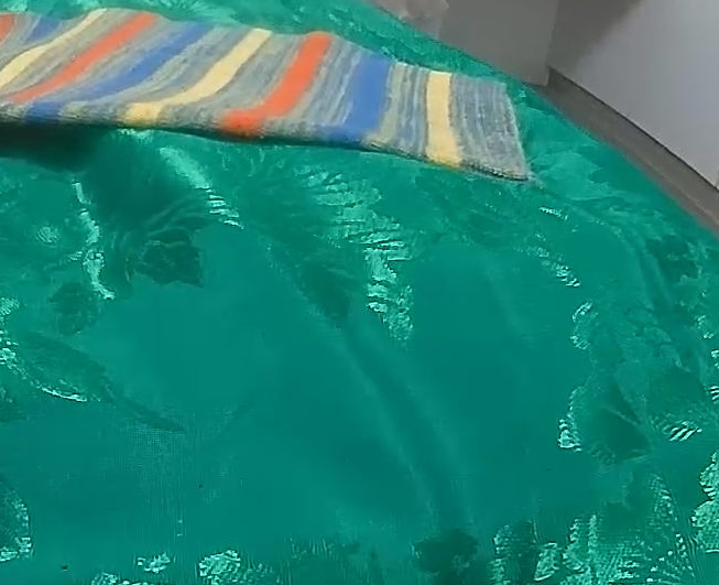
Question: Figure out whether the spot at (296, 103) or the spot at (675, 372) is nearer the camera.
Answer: the spot at (675, 372)

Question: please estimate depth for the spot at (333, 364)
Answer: roughly 5.2 in

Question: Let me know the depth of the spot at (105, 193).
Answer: roughly 6.9 in

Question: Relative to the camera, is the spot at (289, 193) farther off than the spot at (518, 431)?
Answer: yes

